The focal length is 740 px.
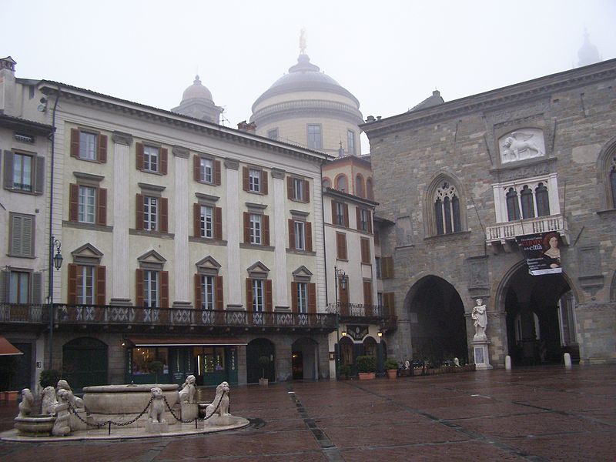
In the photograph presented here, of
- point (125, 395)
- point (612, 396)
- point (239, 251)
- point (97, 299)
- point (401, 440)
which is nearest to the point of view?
point (401, 440)

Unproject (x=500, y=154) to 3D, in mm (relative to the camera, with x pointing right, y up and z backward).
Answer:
(12423, 4934, -47875)

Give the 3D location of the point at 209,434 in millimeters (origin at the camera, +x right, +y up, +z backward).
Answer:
(-2196, -4555, -16625)

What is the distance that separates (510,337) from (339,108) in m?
26.2

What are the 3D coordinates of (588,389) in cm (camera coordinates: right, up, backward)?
(940, -530, -2491)

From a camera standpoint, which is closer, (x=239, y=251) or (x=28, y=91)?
(x=28, y=91)

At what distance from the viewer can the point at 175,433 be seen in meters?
16.6

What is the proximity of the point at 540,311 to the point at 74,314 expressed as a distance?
117ft

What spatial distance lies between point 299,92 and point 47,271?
3949 centimetres

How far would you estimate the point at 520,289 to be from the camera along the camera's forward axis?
2088 inches

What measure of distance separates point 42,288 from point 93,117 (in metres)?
8.77

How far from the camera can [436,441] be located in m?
14.0

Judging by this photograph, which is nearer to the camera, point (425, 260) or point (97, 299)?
point (97, 299)

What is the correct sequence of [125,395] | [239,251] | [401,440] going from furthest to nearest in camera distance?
[239,251], [125,395], [401,440]

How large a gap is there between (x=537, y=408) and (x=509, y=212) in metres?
29.5

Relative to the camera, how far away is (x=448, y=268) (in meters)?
49.4

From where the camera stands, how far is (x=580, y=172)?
44531mm

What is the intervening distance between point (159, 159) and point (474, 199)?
21335mm

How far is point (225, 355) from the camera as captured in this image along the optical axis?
39.2 meters

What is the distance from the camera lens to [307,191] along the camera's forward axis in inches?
1797

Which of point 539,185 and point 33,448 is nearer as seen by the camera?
point 33,448

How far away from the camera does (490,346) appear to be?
4706cm

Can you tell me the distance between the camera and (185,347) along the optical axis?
37312 mm
